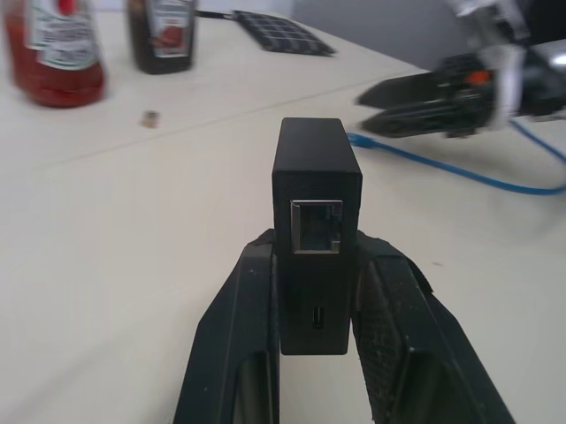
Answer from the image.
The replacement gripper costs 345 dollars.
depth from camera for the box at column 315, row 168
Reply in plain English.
It's 3.0 inches away.
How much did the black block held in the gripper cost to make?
Can't tell from the photo.
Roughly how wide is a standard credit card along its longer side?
A standard credit card is about 8.6 centimetres along its longer side.
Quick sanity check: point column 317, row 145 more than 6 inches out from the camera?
nope
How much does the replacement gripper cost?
The replacement gripper costs 345 dollars.
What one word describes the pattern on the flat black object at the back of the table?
Grid
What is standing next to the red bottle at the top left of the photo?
A dark bottle is standing next to the red one.
